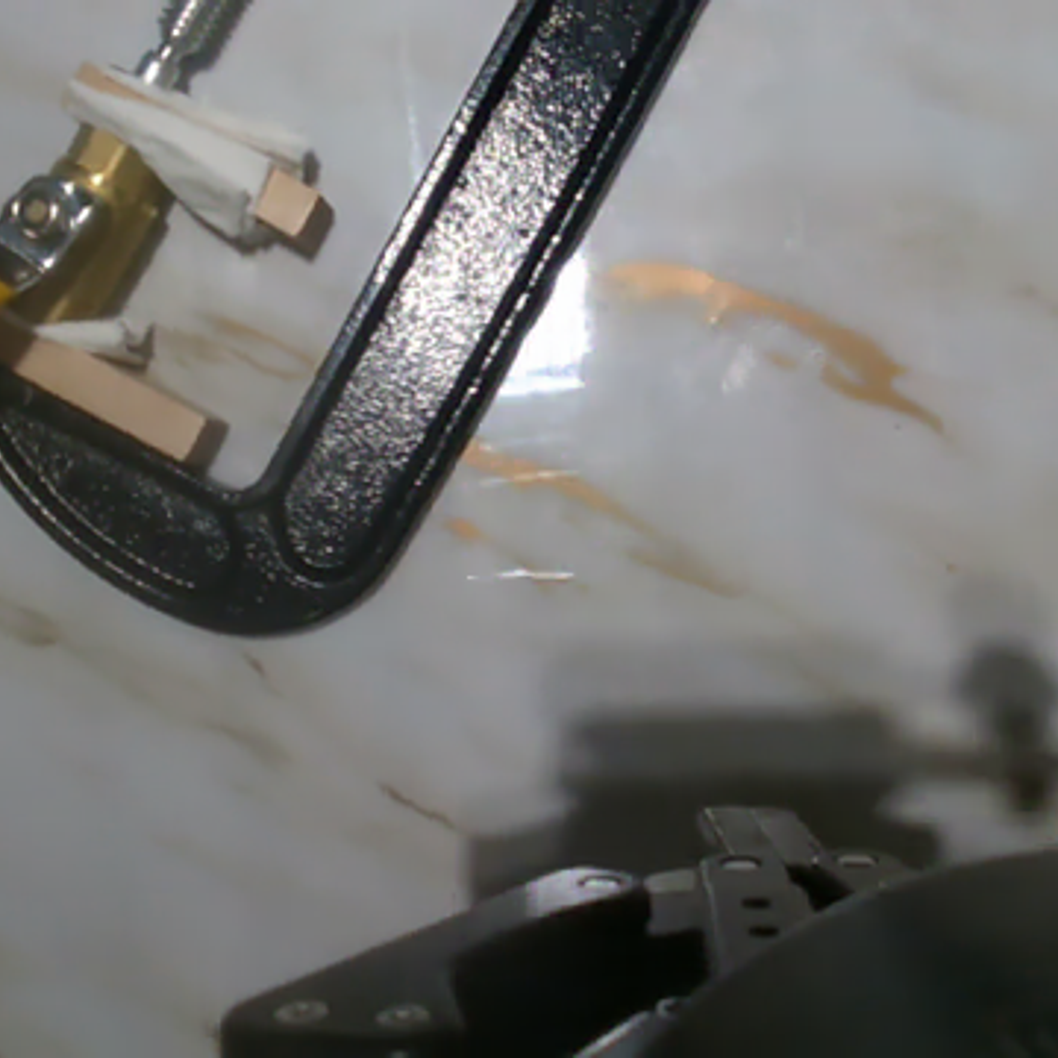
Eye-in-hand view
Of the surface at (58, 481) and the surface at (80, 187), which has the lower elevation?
the surface at (58, 481)

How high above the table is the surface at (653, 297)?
0.0 centimetres

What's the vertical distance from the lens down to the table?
40.2 centimetres

